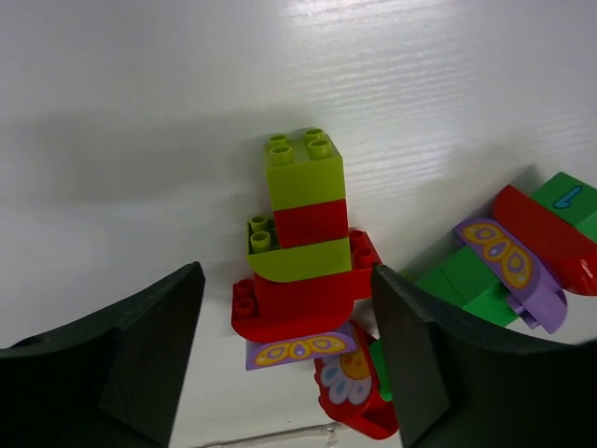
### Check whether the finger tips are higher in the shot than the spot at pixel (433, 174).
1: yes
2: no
2

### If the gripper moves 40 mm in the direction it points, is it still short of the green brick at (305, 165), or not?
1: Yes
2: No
2

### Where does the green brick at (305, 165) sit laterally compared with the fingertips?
right 8 mm

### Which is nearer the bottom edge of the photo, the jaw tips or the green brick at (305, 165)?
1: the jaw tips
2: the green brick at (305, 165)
1

